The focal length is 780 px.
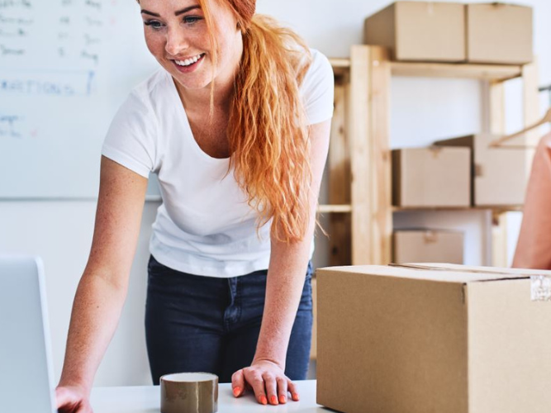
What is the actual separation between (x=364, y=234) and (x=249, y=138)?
1411 millimetres

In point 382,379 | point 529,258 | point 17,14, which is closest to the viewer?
point 382,379

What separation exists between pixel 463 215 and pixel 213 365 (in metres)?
1.77

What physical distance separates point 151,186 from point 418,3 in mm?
1069

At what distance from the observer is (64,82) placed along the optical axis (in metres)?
2.61

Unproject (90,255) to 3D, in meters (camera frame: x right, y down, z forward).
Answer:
(-0.29, 0.08, 1.20)

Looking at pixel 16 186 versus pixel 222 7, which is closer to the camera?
pixel 222 7

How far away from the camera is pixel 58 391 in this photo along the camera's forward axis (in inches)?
38.0

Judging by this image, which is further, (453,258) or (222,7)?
(453,258)

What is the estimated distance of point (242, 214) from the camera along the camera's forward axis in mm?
1399

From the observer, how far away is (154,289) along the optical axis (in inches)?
59.1

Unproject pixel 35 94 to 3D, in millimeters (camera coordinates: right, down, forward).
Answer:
(-803, -374, 2592)

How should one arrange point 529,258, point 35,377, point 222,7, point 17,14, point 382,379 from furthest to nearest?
point 17,14, point 529,258, point 222,7, point 382,379, point 35,377

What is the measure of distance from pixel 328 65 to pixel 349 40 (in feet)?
5.08

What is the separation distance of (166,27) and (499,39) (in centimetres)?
176

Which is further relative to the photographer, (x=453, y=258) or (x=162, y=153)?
(x=453, y=258)

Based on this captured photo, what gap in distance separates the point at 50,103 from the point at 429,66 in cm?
128

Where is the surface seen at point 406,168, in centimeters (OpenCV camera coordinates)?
(44, -12, 257)

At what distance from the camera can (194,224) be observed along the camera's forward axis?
4.63ft

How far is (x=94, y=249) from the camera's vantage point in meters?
1.21

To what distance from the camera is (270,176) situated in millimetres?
1257

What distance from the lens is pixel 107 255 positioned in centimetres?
120

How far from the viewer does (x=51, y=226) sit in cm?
265
